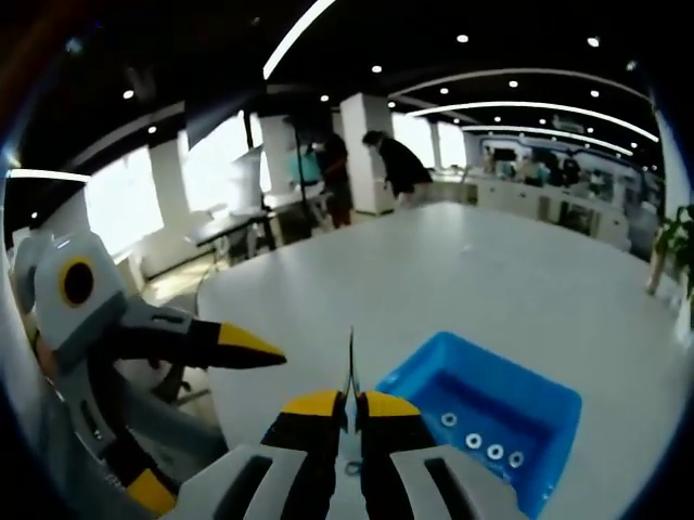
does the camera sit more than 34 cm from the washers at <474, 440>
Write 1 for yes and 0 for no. 0
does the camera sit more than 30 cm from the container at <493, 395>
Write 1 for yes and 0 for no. 0
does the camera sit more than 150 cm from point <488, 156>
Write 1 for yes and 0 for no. 1
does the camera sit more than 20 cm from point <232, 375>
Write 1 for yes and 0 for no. 1
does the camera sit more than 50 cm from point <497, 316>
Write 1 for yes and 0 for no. 0
